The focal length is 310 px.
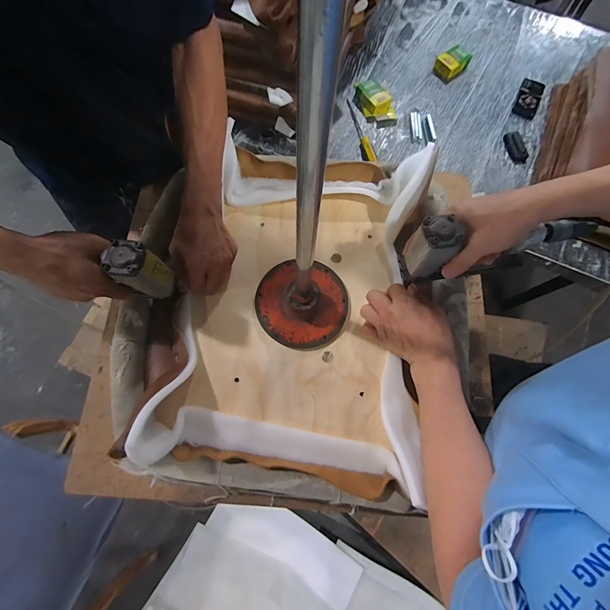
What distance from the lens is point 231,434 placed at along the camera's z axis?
0.44 meters

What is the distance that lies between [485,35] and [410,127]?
520 mm

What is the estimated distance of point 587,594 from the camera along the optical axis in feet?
0.50

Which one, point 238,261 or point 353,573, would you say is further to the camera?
point 353,573

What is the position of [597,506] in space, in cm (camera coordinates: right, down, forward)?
(16.5, 11.4, 17.4)

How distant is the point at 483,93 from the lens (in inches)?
42.23

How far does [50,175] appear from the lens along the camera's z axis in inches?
20.80

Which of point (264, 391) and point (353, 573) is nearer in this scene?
point (264, 391)

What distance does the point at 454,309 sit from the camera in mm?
480

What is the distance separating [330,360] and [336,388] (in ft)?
0.14

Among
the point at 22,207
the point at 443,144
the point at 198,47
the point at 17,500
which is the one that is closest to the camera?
the point at 198,47

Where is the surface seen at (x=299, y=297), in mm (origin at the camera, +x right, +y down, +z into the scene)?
(-7, -11, 436)

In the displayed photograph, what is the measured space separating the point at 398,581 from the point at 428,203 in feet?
4.56

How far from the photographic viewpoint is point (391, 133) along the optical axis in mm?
1032

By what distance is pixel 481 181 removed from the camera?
0.99m

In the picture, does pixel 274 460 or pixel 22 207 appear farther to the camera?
pixel 22 207

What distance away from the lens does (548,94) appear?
1082 mm

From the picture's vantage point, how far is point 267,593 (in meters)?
1.15

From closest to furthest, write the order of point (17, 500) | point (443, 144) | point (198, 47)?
point (198, 47)
point (17, 500)
point (443, 144)

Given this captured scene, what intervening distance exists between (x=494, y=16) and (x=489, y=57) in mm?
207

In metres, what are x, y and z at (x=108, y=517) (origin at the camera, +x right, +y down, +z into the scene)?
(-0.511, 0.554, 0.803)

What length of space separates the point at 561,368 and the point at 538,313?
1.28m

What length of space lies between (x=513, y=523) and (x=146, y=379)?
0.45 meters
